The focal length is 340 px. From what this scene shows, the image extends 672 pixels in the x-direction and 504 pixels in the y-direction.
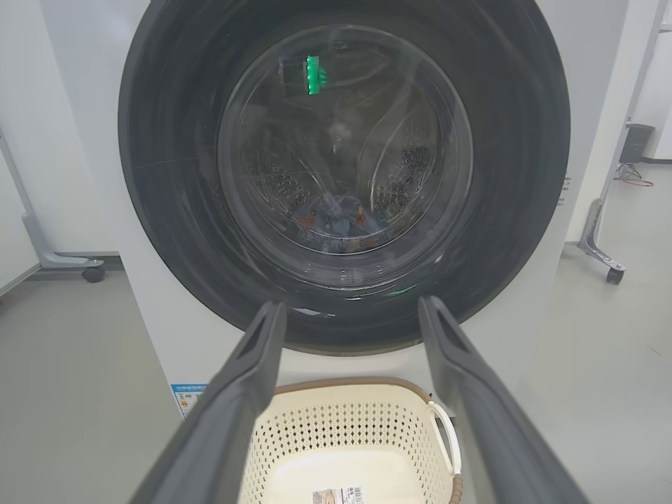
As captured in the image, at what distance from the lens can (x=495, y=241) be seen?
0.42 m

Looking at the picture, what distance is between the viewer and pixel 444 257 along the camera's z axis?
44.5cm

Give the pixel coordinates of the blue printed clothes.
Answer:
(337, 216)

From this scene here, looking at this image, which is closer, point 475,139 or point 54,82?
point 475,139

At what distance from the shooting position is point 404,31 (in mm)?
356

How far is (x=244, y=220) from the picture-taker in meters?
0.45

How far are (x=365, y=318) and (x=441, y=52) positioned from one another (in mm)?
329

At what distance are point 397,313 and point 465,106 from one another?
267 millimetres

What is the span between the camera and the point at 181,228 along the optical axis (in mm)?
418

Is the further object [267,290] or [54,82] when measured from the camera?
[54,82]

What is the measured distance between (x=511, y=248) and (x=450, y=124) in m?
0.17

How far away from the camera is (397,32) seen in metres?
0.36

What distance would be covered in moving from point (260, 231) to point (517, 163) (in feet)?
1.05

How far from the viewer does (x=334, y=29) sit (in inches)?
14.22

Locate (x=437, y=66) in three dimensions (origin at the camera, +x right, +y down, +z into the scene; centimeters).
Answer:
(11.0, -19.9, 37.1)

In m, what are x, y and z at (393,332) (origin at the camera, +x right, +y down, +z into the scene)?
(0.080, 0.111, 0.464)

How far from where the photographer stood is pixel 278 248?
472mm
